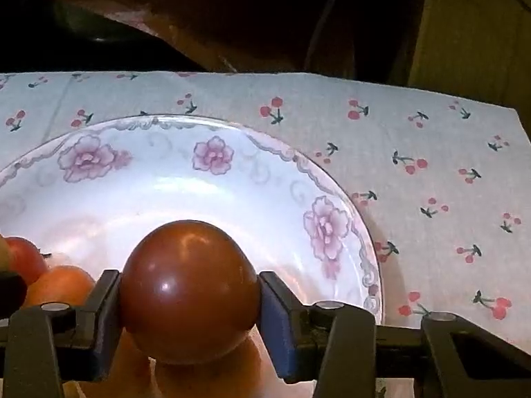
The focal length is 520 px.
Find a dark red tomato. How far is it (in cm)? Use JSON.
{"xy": [188, 300], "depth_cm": 11.9}
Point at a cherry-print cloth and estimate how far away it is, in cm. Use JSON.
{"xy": [442, 177], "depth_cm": 23.5}
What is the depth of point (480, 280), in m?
0.193
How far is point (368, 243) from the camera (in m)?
0.177
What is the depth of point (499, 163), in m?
0.236
